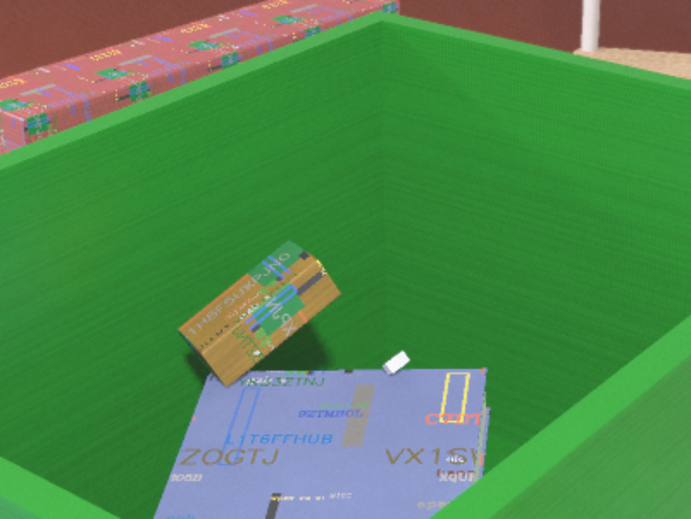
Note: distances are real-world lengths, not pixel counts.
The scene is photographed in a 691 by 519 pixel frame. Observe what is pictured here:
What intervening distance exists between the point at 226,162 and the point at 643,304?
20.9cm

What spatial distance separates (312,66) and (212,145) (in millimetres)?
73

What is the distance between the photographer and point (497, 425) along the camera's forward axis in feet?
2.726

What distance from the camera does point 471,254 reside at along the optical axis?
80.0 cm

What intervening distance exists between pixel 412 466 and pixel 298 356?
209 millimetres

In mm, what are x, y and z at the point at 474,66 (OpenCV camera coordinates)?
(63, -94, 755)

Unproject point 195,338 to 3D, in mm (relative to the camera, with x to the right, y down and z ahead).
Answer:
(-64, 34, 663)

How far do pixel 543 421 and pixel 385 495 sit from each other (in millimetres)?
236

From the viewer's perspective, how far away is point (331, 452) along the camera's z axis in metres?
0.617

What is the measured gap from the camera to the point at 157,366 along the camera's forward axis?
2.363 ft

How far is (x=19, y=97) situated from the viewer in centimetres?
79.9

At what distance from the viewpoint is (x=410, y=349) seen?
85.3 cm

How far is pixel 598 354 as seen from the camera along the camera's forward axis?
0.768 meters

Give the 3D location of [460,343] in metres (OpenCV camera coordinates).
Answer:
(0.062, 0.045, 0.827)

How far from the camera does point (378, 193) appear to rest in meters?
0.820

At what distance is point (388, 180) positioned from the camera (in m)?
0.819
